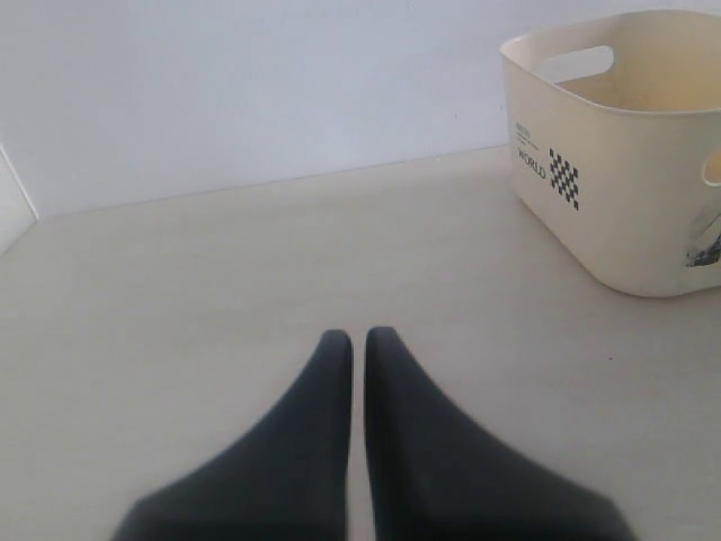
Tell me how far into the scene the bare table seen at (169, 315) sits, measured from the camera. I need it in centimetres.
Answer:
Roughly 49.6 cm
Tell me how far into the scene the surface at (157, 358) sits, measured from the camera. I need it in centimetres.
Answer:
Roughly 44.8 cm
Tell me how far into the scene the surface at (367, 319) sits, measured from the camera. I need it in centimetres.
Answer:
Roughly 44.6 cm
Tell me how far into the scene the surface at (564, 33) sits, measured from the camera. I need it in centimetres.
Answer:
Roughly 51.4 cm
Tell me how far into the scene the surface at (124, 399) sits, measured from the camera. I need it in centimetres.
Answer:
Roughly 41.6 cm
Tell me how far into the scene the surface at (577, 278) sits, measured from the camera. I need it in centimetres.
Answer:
Roughly 44.0 cm
